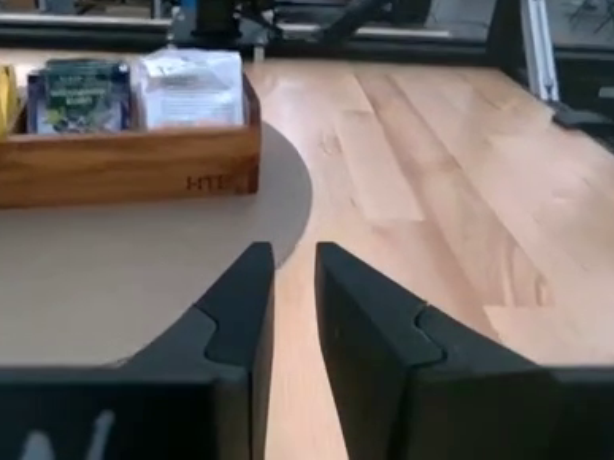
In the gripper's forward direction, the gap from the tips to the wooden tray near <27, 172> measures 0.21 m.
Relative to my fingers, the wooden tray near <27, 172> is on my left.
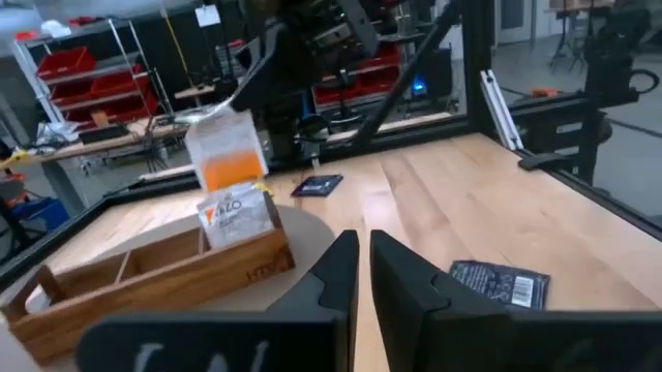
In the gripper's forward direction, the gap from the tips to the wooden tray near <169, 275> measures 0.16 m.
Relative to my fingers, the wooden tray near <169, 275> is on my left.
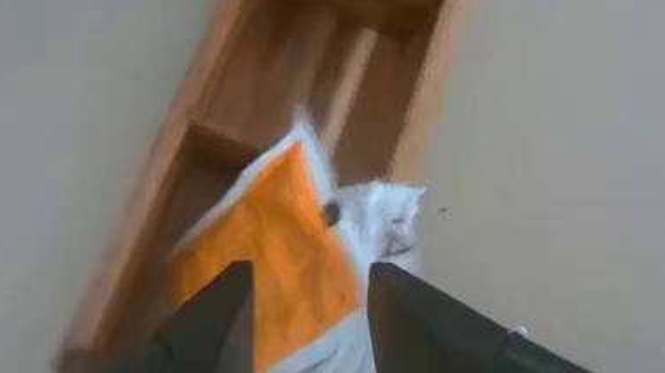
In the gripper's forward direction, the gap from the tips to the wooden tray near <333, 28> measures 0.14 m.
Relative to my fingers, the wooden tray near <333, 28> is on my right.
